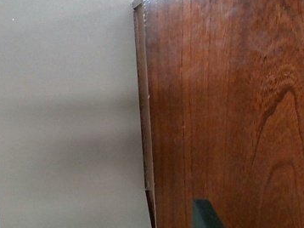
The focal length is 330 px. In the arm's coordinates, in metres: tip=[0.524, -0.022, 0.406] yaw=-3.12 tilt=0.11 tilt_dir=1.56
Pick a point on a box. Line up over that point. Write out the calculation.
Box: pixel (259, 121)
Where the gripper would land: (111, 70)
Offset right in the picture ≈ 0.170 m
Offset up in the picture ≈ -0.027 m
Picture right, in the arm's axes = (cos(yaw), sin(yaw)) = (cos(-3.12), sin(-3.12)) = (-1.000, -0.022)
Picture up, in the arm's axes = (-sin(yaw), cos(yaw)) = (0.022, -1.000)
Move = offset right × picture right + offset up × picture up = 0.170 × (-1.000, -0.022) + (-0.027) × (0.022, -1.000) = (-0.171, 0.023) m
New position = tip + move = (0.524, -0.022) + (-0.171, 0.023) = (0.353, 0.001) m
Length of the move = √((-0.171)² + 0.023²) = 0.173 m
Lined up before the move (within 0.02 m)? 0.173 ≥ 0.02, so no
